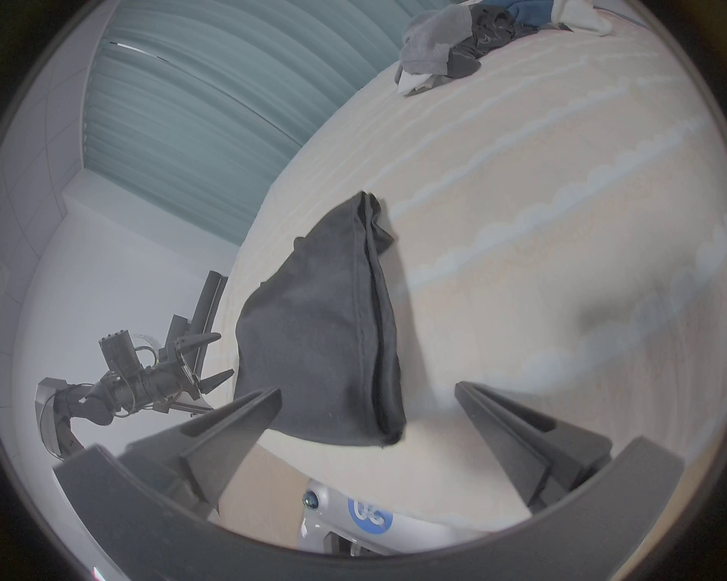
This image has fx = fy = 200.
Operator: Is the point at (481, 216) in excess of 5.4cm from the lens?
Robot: Yes.
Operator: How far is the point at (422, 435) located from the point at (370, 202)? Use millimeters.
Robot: Straight line: 185mm.
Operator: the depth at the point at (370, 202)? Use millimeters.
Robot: It's about 177mm away.
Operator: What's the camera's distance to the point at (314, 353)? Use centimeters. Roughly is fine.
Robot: Maybe 15cm.
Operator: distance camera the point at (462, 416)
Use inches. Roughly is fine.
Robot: Depth: 3in.
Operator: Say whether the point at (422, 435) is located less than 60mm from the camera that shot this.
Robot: No.
